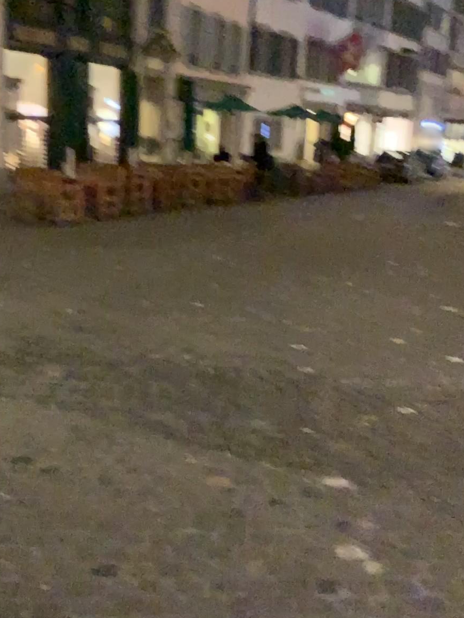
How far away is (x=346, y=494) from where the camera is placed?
311cm

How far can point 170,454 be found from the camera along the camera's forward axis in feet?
11.3

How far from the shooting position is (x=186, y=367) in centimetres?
467

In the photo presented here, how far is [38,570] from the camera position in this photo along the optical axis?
8.23 feet

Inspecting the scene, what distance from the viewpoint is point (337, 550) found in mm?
2689

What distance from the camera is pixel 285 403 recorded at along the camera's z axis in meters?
4.13

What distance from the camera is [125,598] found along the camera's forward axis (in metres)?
2.37

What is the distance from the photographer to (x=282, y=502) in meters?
3.03
